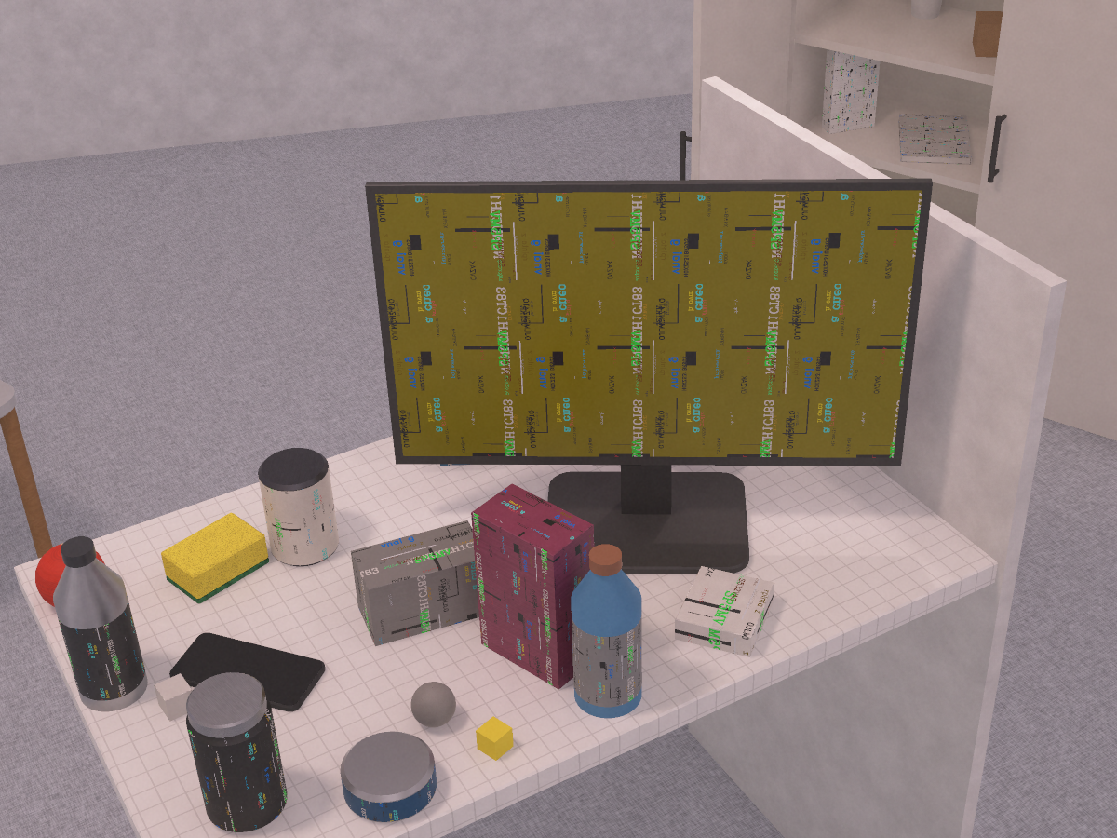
For the phone @ [256, 660] versus the surface at [74, 817], closer to the camera is the phone @ [256, 660].
Going straight from the monitor @ [650, 339] to the surface at [74, 817] covers 1.34m.
Of the bottle @ [607, 637] and the surface at [650, 567], the shallower in depth is the bottle @ [607, 637].
Comparing the surface at [912, 44] with the monitor @ [650, 339], the object at greater depth is the surface at [912, 44].
